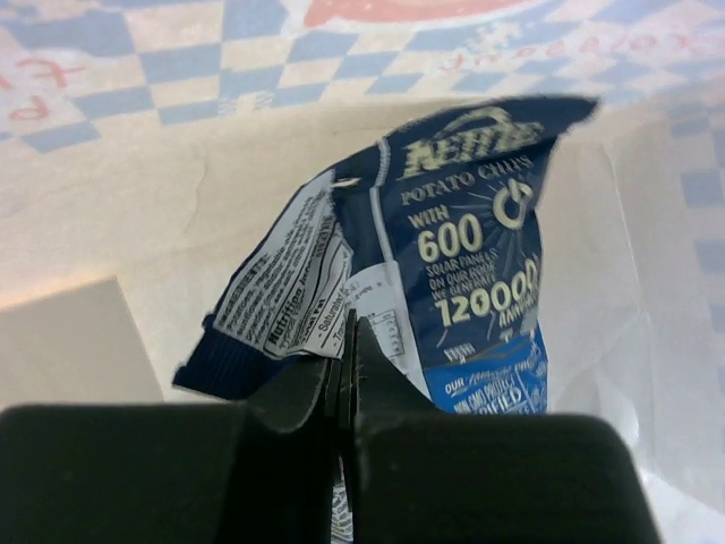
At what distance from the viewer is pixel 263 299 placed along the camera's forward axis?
12.0 cm

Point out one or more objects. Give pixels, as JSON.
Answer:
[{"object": "dark blue potato-chip packet", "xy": [465, 261]}]

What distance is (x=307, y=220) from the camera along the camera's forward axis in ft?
0.419

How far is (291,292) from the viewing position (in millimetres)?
123

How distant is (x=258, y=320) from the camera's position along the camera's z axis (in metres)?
0.120

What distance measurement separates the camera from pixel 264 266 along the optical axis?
0.398 ft

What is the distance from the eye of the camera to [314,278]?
0.414ft
